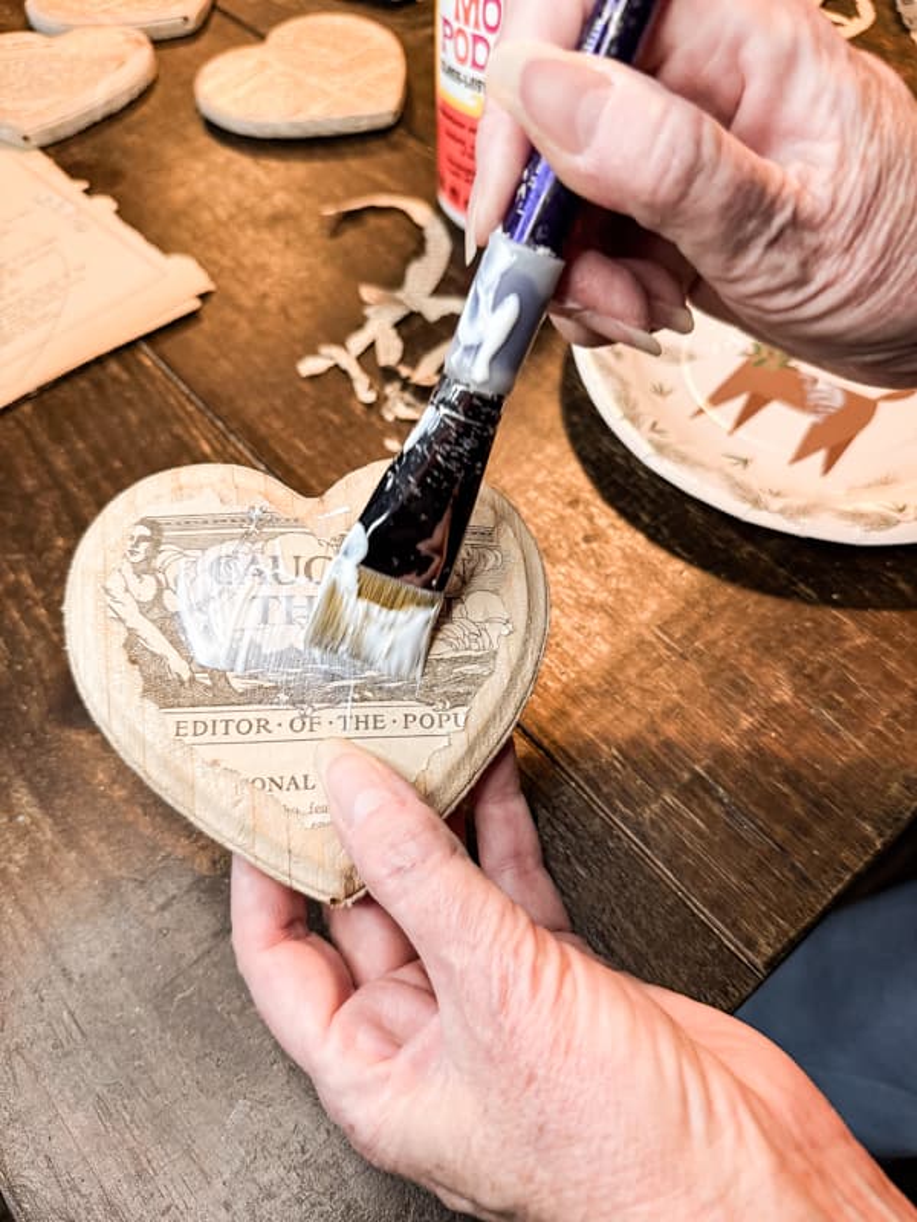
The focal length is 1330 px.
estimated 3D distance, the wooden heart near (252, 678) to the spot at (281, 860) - 0.039 m
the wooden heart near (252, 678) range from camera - 0.283 m
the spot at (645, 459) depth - 0.351 m
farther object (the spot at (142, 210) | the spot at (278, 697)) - the spot at (142, 210)
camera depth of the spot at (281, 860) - 0.271 m
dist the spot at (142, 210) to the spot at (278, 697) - 0.214 m
